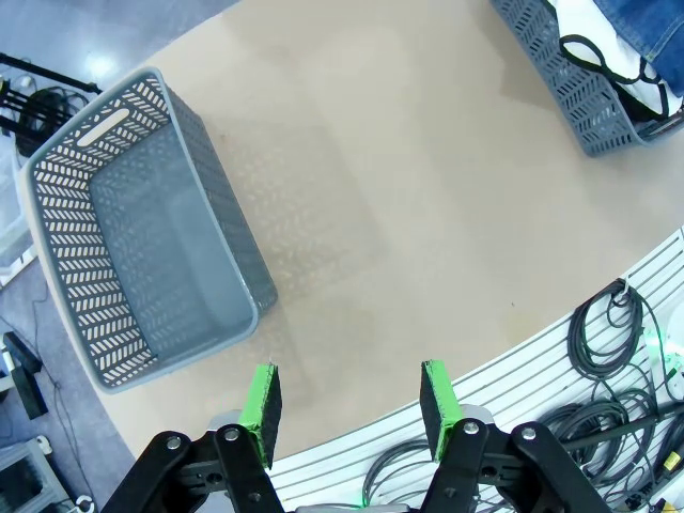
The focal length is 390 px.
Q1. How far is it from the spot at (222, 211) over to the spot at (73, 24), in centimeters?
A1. Approx. 203.1 cm

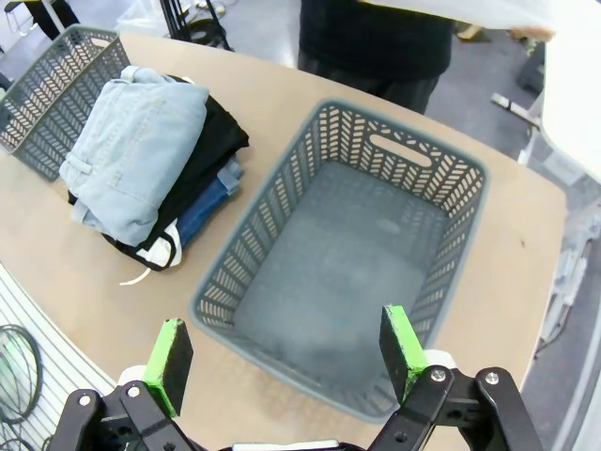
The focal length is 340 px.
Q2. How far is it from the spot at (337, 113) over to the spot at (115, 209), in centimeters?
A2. Approx. 30.3 cm

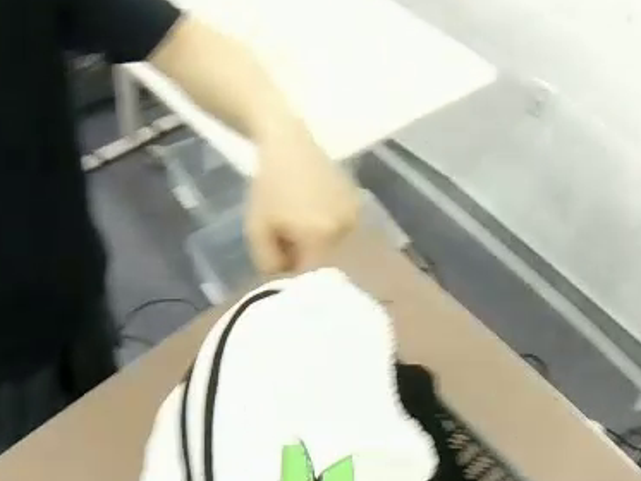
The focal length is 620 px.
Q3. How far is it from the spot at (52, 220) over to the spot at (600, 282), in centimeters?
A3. Approx. 166.6 cm

